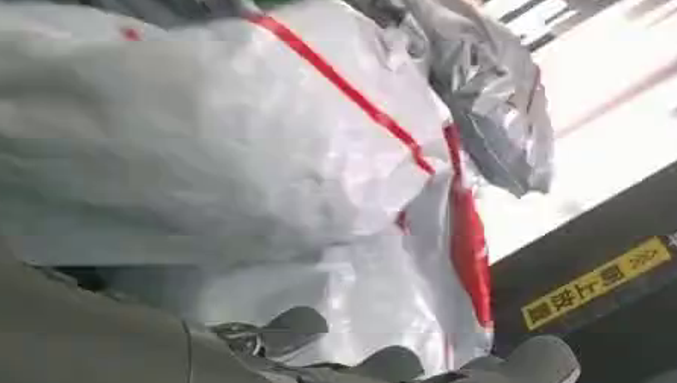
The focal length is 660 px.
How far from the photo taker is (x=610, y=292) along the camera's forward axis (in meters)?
0.36

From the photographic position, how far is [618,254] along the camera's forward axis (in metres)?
0.37

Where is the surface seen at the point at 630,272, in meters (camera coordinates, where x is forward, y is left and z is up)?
(0.358, -0.166, -0.046)

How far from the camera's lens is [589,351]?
33.7 centimetres

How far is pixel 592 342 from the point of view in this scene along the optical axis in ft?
1.11

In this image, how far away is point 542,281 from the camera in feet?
1.29

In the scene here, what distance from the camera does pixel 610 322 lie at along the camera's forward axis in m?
0.34

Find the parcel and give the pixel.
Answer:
(257,125)

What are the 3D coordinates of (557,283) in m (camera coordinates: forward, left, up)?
(0.387, -0.133, -0.056)

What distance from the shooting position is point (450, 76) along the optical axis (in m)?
0.52

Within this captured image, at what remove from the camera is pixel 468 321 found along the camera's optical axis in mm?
273
